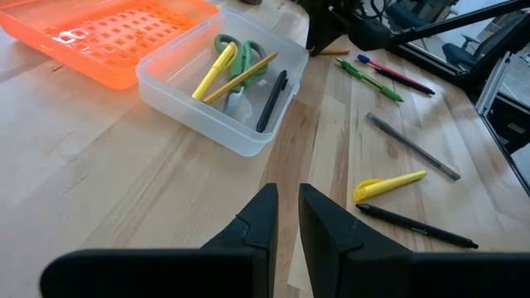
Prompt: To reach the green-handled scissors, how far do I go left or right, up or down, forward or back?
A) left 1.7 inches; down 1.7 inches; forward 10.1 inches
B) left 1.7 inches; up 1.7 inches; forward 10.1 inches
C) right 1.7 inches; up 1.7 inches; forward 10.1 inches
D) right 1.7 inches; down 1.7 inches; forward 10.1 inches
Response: B) left 1.7 inches; up 1.7 inches; forward 10.1 inches

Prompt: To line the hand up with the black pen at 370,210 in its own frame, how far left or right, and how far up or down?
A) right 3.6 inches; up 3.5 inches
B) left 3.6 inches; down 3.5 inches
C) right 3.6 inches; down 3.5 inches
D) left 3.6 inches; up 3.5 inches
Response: C) right 3.6 inches; down 3.5 inches

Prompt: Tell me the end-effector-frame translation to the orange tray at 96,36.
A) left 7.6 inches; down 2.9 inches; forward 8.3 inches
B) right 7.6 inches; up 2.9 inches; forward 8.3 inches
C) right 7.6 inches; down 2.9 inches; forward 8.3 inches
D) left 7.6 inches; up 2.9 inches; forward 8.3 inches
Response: D) left 7.6 inches; up 2.9 inches; forward 8.3 inches

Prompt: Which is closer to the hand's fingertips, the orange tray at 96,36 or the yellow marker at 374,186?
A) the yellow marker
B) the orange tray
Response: A) the yellow marker

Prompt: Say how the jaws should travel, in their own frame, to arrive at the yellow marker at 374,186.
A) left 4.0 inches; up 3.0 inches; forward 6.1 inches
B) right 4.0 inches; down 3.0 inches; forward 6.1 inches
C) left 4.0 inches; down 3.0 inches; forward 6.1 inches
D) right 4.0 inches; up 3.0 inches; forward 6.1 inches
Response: B) right 4.0 inches; down 3.0 inches; forward 6.1 inches

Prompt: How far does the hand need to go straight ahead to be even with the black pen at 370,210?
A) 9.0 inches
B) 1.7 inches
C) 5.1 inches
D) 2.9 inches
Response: C) 5.1 inches

